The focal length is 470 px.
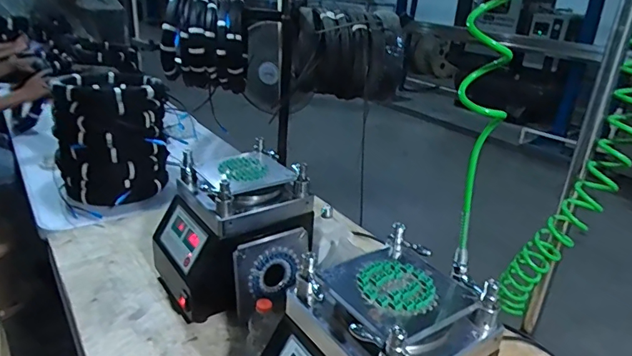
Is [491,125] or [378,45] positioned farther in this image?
[378,45]

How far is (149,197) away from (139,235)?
0.33 meters

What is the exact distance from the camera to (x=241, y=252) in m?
0.91

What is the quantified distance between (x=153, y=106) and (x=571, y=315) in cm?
220.3

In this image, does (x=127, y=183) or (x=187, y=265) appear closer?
(x=187, y=265)

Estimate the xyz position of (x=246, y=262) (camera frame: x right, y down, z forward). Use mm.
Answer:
(-136, 165, 917)

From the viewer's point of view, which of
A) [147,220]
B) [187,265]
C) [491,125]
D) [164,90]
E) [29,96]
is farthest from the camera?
[29,96]

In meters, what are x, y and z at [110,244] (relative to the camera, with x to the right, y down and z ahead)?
(-0.518, 0.168, 1.179)

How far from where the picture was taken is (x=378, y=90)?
1.54m

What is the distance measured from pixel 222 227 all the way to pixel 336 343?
361 millimetres

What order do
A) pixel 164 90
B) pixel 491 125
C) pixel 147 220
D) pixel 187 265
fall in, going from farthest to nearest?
pixel 164 90 → pixel 147 220 → pixel 187 265 → pixel 491 125

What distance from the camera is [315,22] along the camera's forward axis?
1.52m

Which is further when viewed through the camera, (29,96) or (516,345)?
(29,96)

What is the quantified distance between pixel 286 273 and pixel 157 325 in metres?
0.28

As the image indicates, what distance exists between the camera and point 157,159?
146.0cm

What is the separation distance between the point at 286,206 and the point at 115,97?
0.67m

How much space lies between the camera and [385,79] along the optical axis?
151.5cm

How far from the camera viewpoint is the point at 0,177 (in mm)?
2011

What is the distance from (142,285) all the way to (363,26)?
3.335ft

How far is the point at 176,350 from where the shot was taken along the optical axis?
0.88m

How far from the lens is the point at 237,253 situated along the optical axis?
2.970 feet

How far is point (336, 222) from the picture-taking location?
105.5cm

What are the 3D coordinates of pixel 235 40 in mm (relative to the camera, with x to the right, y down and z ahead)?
(-254, -436, 1478)
